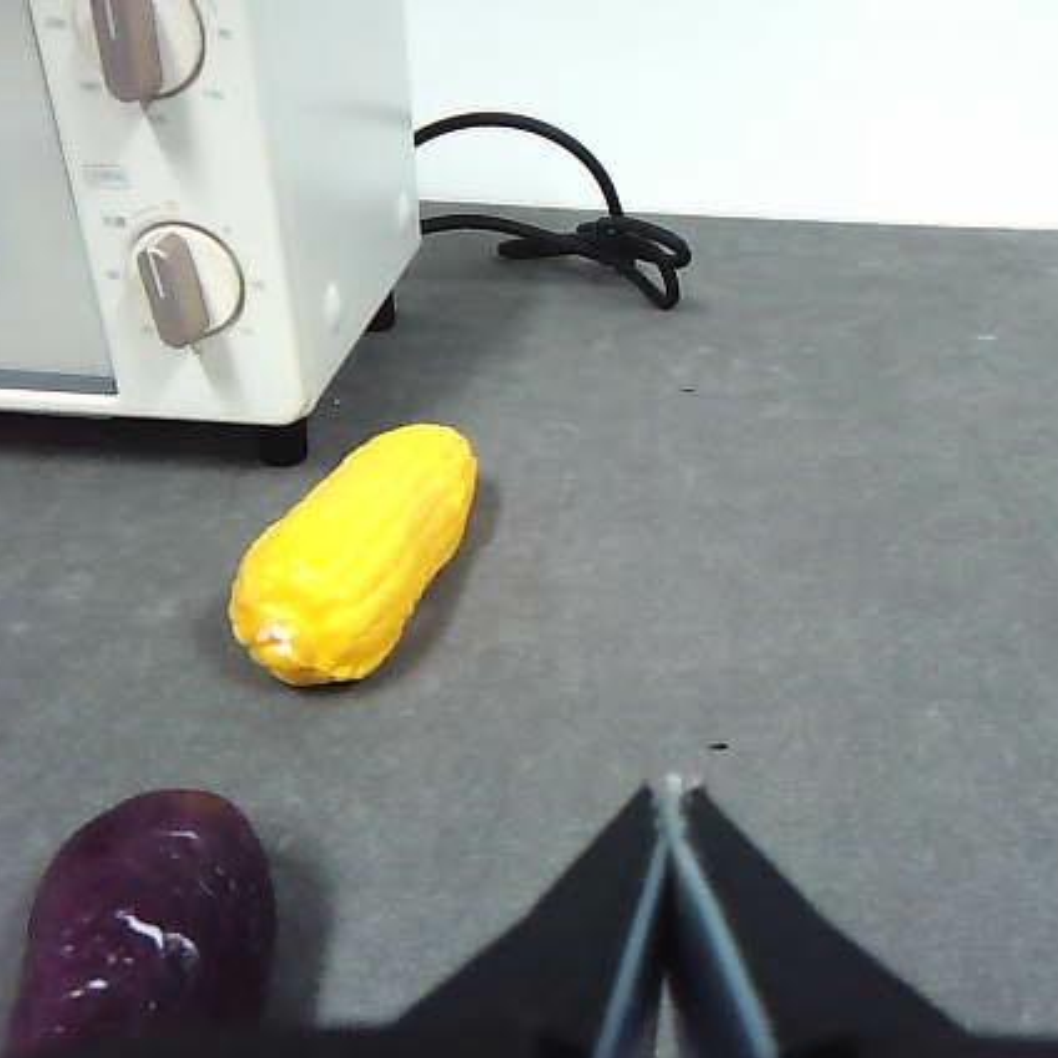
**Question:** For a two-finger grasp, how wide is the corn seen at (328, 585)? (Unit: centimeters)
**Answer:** 4.5 cm

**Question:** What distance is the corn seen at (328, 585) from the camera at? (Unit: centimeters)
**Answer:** 30.3 cm

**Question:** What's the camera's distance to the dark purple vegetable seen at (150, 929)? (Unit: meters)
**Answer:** 0.200 m

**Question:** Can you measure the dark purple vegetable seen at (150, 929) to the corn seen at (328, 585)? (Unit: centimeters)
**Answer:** 12.0 cm

